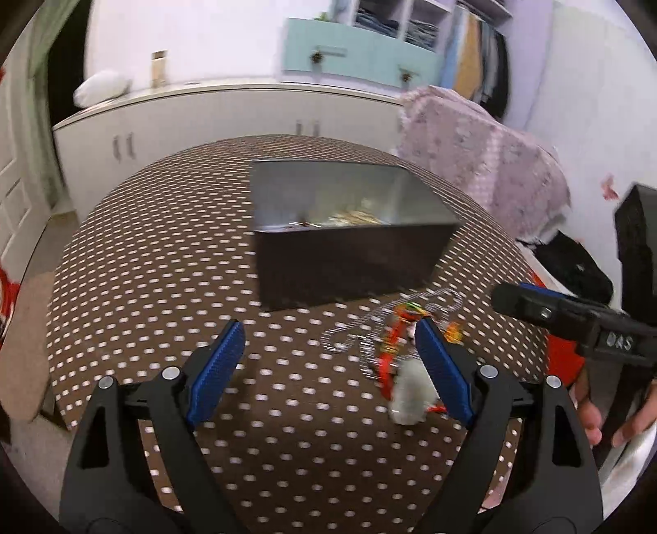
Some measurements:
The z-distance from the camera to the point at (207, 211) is 23.5 cm.
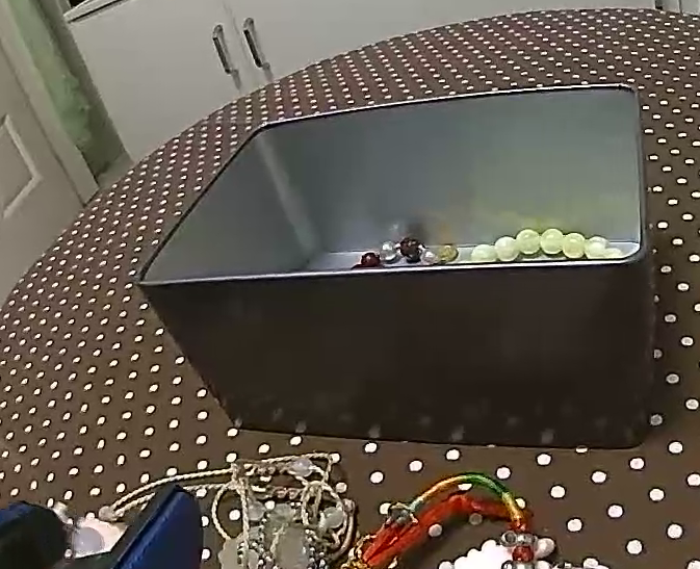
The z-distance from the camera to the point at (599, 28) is 40.1 cm.
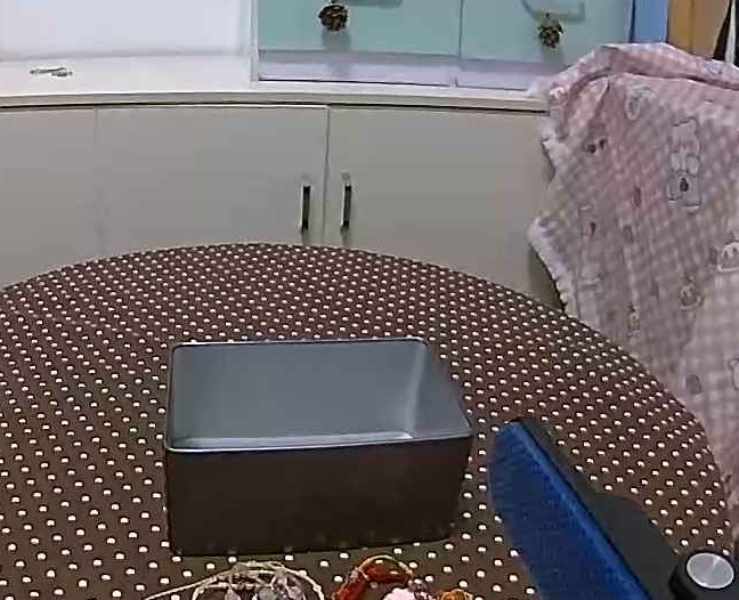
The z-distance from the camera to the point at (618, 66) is 116.7 cm.
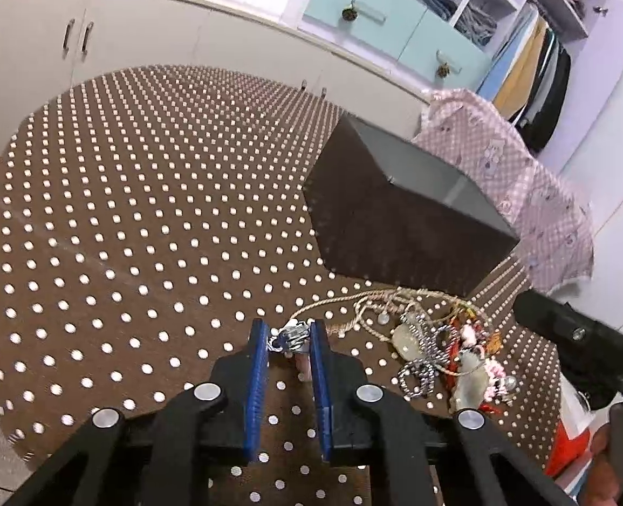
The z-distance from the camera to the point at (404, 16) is 87.8 cm.
